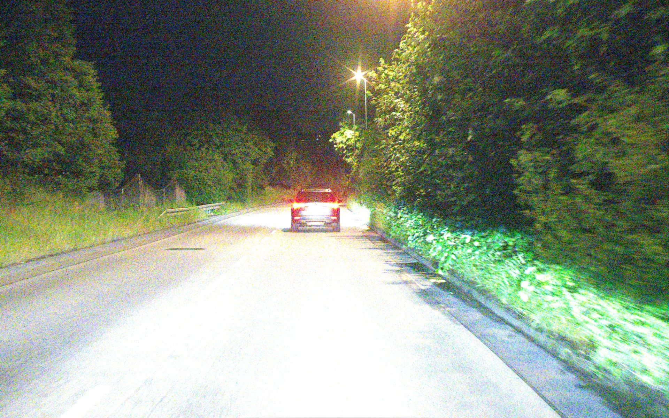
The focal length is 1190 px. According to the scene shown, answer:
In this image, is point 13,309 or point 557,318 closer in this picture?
point 557,318

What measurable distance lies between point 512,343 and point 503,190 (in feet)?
11.3

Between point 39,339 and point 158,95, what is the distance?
66.4 metres

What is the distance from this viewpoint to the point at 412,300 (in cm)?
1675

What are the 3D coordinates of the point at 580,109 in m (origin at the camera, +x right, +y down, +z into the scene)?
(2.40, -0.92, 11.55)

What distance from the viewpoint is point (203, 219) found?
5209 centimetres

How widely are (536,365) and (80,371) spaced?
402 centimetres

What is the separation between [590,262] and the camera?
895 cm

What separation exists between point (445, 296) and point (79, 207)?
1813 cm

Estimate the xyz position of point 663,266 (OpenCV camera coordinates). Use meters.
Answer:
(1.88, 0.35, 6.78)

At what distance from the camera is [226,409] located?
28.4 ft

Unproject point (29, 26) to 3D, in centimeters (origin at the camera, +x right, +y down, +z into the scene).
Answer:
(-709, -415, 2799)

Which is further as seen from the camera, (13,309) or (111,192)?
(111,192)

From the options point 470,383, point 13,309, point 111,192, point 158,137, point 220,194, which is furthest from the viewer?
point 158,137

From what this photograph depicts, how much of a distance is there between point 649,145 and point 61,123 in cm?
2370

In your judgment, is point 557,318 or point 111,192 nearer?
point 557,318

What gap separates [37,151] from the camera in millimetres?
29706

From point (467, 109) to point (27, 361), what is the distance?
25.2 ft

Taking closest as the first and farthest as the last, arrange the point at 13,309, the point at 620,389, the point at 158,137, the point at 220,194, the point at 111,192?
the point at 620,389
the point at 13,309
the point at 111,192
the point at 220,194
the point at 158,137

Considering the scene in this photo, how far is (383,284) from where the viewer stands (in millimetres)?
19862

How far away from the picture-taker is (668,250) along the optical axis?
6837 mm

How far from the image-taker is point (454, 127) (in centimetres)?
1843

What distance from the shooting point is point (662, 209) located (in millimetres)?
6896
